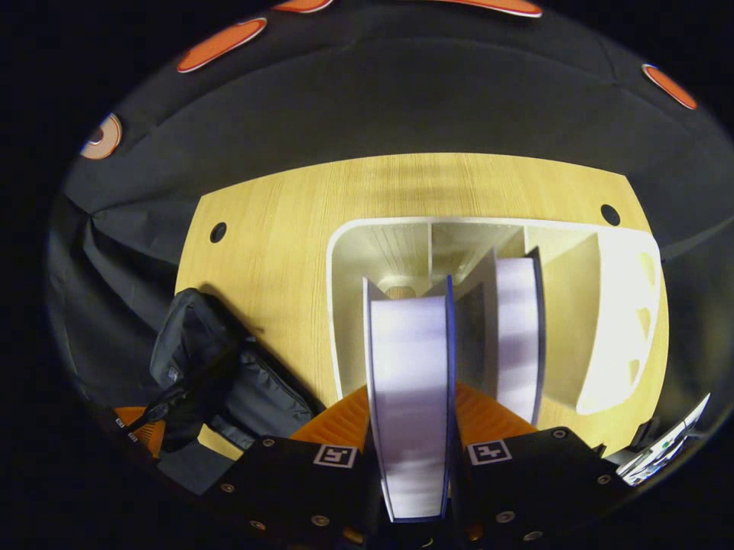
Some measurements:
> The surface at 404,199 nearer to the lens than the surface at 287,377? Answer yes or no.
no
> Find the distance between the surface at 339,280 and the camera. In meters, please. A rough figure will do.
0.23
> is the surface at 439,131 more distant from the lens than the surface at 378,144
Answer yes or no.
no
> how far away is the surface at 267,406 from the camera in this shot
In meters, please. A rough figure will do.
0.34
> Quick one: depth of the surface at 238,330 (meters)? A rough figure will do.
0.36
